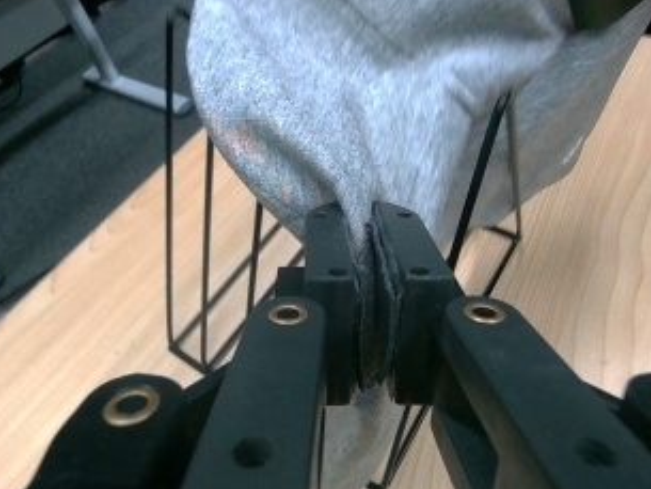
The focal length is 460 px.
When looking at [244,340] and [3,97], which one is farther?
[3,97]

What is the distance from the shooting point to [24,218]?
4.296ft

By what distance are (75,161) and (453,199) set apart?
154.0cm

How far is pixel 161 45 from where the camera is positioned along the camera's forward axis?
1.789 meters

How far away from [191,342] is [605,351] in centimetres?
25.4

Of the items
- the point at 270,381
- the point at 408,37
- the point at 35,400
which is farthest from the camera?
the point at 35,400

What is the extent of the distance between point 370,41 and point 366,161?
46 millimetres

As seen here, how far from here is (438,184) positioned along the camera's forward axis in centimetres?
14.8

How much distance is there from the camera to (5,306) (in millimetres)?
1131

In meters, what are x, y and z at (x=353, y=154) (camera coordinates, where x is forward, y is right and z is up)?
(0.118, 0.007, 0.023)

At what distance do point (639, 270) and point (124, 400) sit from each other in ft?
1.081

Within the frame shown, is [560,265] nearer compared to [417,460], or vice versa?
[417,460]

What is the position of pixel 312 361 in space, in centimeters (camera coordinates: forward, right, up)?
(6.5, -0.2, -1.6)

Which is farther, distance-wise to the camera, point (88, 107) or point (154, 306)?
point (88, 107)

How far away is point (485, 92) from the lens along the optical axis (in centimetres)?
15.6

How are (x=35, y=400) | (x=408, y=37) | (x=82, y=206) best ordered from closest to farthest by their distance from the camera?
(x=408, y=37), (x=35, y=400), (x=82, y=206)

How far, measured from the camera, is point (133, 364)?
0.978 ft

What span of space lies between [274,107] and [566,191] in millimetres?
299

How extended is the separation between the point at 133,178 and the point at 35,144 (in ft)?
1.436

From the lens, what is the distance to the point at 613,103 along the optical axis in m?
0.393

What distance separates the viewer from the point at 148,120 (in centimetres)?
152.4

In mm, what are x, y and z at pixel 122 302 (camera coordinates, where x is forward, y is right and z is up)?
(328, -144, -41)

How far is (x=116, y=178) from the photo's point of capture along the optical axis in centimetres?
137.1
